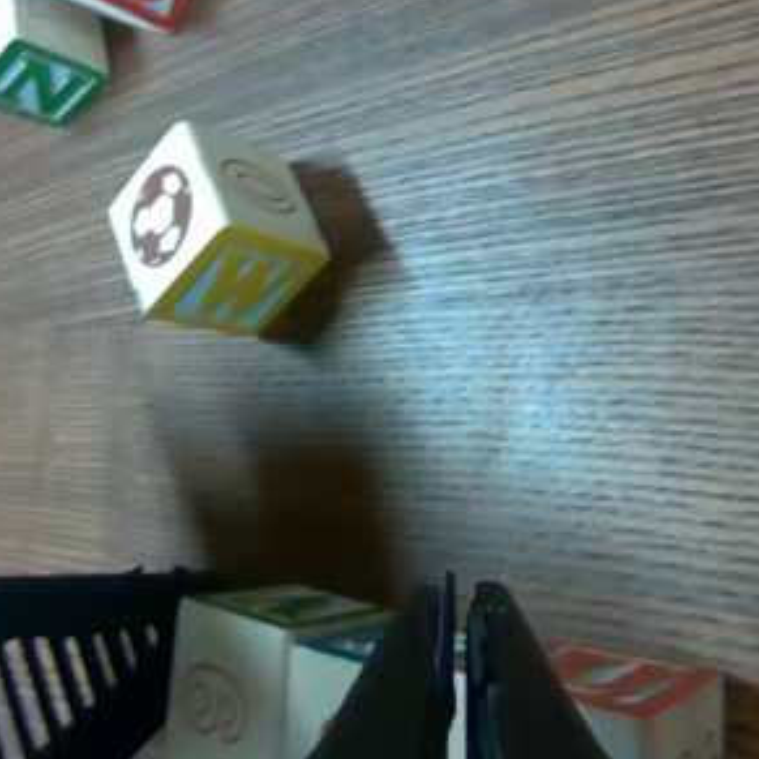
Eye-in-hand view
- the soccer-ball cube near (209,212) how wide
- Just about 4cm.
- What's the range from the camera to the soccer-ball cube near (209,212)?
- Approximately 16cm.
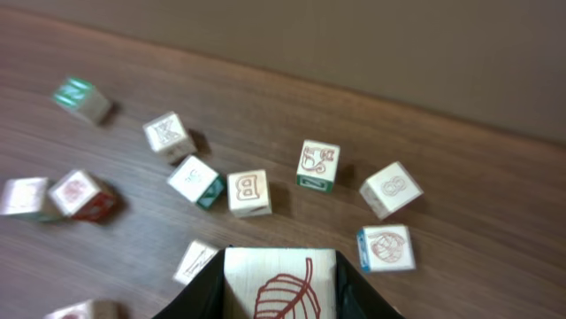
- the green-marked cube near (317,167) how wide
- Just about 3cm.
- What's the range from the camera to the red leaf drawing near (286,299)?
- Approximately 8cm.
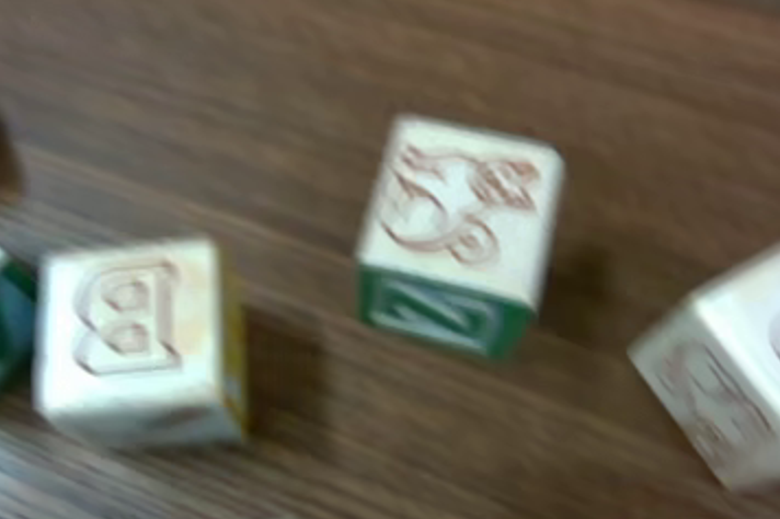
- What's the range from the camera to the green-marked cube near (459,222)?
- Approximately 12cm.
